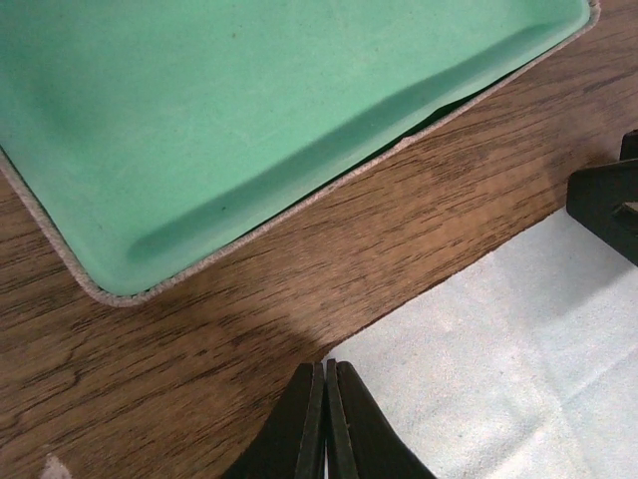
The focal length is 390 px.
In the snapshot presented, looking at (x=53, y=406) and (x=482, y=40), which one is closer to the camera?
(x=53, y=406)

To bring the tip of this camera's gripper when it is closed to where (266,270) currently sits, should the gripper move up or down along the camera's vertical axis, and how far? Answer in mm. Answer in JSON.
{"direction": "up", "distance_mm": 28}

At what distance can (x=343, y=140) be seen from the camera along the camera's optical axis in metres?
0.10

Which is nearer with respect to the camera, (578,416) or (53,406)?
(53,406)

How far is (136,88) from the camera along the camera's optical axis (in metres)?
0.09

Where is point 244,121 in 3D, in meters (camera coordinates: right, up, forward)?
(-0.020, 0.031, 0.099)

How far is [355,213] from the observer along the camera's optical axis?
0.11m

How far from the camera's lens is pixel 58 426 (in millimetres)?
82

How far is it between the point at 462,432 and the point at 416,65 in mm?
108

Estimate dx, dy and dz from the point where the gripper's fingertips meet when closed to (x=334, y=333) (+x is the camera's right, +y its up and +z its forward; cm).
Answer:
(0.2, 1.1, 0.7)

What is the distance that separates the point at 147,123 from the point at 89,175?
0.02 metres

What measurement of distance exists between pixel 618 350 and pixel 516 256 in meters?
0.05

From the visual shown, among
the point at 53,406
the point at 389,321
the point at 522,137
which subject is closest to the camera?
the point at 53,406

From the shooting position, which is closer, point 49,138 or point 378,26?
point 49,138

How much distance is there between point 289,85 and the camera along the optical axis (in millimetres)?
104

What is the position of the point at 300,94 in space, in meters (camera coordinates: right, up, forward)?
(-0.006, 0.040, 0.104)

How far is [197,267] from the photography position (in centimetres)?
7.8

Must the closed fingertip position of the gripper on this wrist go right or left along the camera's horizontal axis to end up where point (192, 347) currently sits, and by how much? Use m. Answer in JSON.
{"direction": "left", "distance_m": 0.031}

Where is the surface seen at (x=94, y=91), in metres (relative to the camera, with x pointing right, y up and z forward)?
(-0.053, 0.035, 0.089)

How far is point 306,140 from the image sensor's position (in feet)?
0.34

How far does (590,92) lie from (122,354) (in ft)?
0.56

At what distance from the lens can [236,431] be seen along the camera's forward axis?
92mm

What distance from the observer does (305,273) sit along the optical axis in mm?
101

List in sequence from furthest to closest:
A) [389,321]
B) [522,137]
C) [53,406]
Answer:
1. [522,137]
2. [389,321]
3. [53,406]

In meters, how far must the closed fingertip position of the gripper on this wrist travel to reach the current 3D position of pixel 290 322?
0.02

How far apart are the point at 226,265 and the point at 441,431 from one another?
0.244 ft

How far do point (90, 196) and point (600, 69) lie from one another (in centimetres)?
17.2
